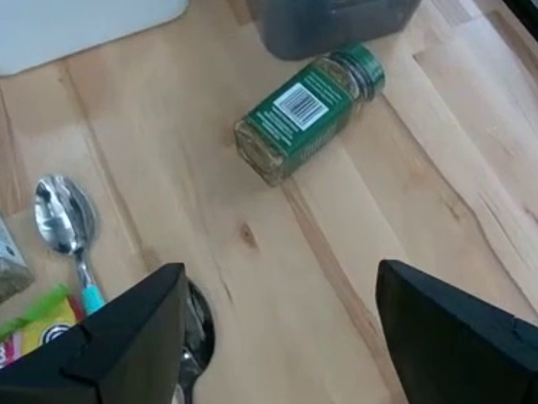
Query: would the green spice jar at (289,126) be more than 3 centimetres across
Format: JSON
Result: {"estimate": true}
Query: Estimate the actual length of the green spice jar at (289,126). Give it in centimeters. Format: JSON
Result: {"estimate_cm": 11.2}
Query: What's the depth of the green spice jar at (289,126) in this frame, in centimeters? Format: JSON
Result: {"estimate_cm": 30.4}
